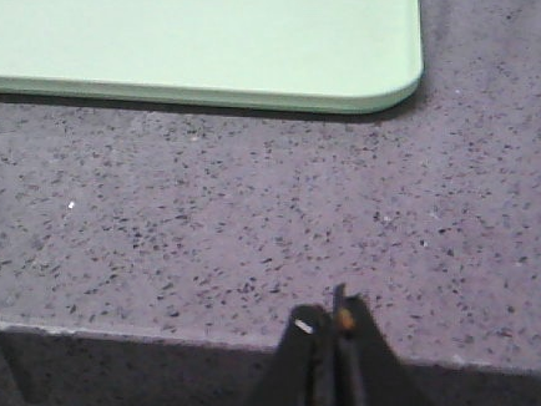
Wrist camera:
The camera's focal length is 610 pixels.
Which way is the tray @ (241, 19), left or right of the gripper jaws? Left
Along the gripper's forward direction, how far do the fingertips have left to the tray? 27.8 cm
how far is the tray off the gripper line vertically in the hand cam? Up 3.3 cm
